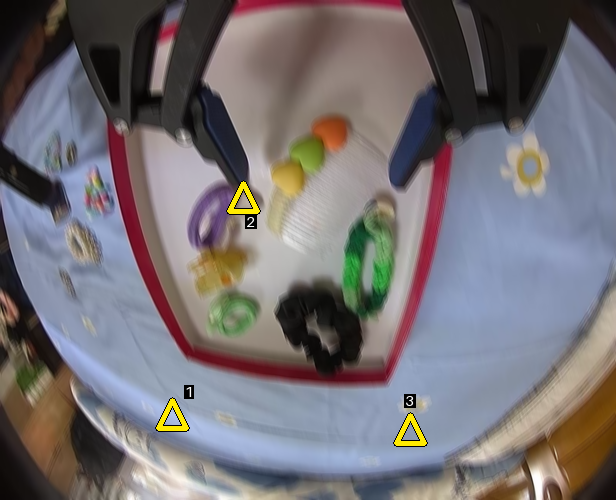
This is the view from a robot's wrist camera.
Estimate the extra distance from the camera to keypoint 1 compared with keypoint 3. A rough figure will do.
9 centimeters

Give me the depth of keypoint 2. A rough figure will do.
15 centimeters

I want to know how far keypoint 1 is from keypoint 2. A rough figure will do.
56 centimeters

